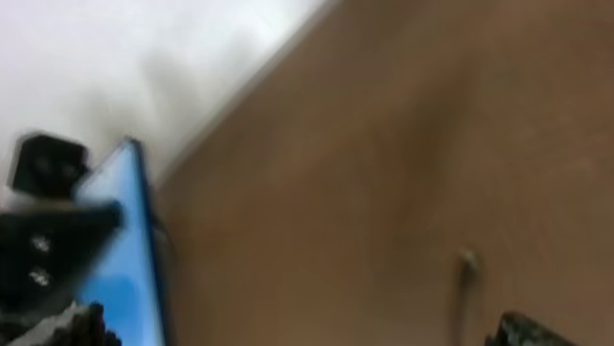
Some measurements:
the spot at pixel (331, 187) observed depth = 0.463 m
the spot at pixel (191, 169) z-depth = 0.744 m
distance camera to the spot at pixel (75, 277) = 0.242 m
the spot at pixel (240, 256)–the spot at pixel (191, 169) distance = 0.206 m
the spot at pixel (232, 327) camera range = 0.628 m
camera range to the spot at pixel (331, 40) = 0.466 m
